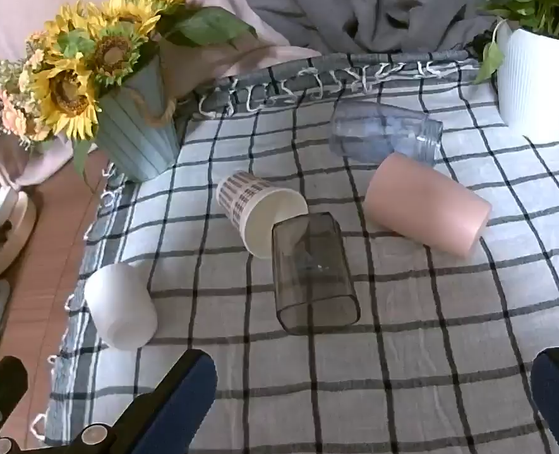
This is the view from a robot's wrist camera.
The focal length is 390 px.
Depth to the white plant pot at pixel <547, 85>, please.
35.0 centimeters.
which of the white cup at pixel <121, 306> and the checked cloth at pixel <399, 407> does the camera see from farther away
The white cup.
Please compute the straight-line distance between the checked cloth at pixel <399, 407> and the sunflower pot at pixel <140, 129>.
44.9 centimeters.
distance the pink cup at pixel <427, 205> and the white cup at pixel <121, 306>
30.1 centimeters.
